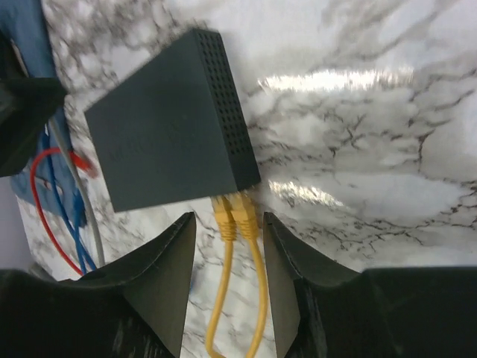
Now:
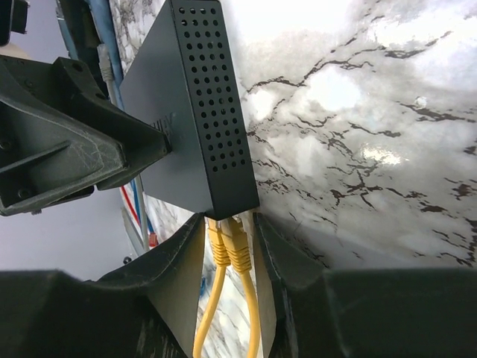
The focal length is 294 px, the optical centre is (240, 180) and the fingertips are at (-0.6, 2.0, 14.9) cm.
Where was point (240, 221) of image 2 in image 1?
[249, 197]
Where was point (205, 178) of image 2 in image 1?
[226, 158]
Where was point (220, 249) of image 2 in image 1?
[230, 226]
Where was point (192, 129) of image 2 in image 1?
[213, 123]
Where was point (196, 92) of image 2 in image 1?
[215, 95]
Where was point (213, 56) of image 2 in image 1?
[221, 70]
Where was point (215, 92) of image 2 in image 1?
[226, 96]
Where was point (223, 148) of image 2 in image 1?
[235, 137]
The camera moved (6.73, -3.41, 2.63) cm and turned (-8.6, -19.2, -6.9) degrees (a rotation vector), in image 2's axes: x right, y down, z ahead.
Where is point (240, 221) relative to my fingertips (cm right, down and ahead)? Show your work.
Match in image 1: (249, 197)
Lens distortion: small
Without the rotation = (249, 197) rotated by (8.6, 19.2, 6.9) degrees = (353, 159)
Parallax in x = 353 - 240 = 113 px
Pixels from centre = 353 - 240 = 113 px
Depth = (focal length * move right - pixels from centre * move ahead) / parallax = (294 * 6.73 - 113 * 2.63) / 113 = (1978.62 - 297.19) / 113 = 1681.43 / 113 = 14.9 cm
Right of the camera = (x - centre x) * depth / focal length = (240 - 240) * 14.9 / 294 = 0.0 cm
Down from the camera = (y - centre y) * depth / focal length = (221 - 180) * 14.9 / 294 = 2.1 cm
From the fingertips = (right, down, depth) - fingertips = (0.0, 2.1, 14.9) - (-0.6, 2.0, 14.9) = (0.6, 0.1, 0.0) cm
Would the fingertips close on that exact spot? yes
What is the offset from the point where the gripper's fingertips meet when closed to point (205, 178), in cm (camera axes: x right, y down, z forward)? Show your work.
Match in image 1: (226, 158)
Lens distortion: small
Without the rotation = (226, 158) rotated by (8.6, 19.2, 6.9) degrees = (334, 115)
Parallax in x = 334 - 205 = 129 px
Pixels from centre = 334 - 240 = 94 px
Depth = (focal length * move right - pixels from centre * move ahead) / parallax = (294 * 6.73 - 94 * 2.63) / 129 = (1978.62 - 247.22) / 129 = 1731.4 / 129 = 13.4 cm
Right of the camera = (x - centre x) * depth / focal length = (205 - 240) * 13.4 / 294 = -1.6 cm
Down from the camera = (y - centre y) * depth / focal length = (178 - 180) * 13.4 / 294 = -0.1 cm
From the fingertips = (right, down, depth) - fingertips = (-1.6, -0.1, 13.4) - (-0.6, 2.0, 14.9) = (-1.0, -2.1, -1.5) cm
Would the fingertips close on that exact spot? no
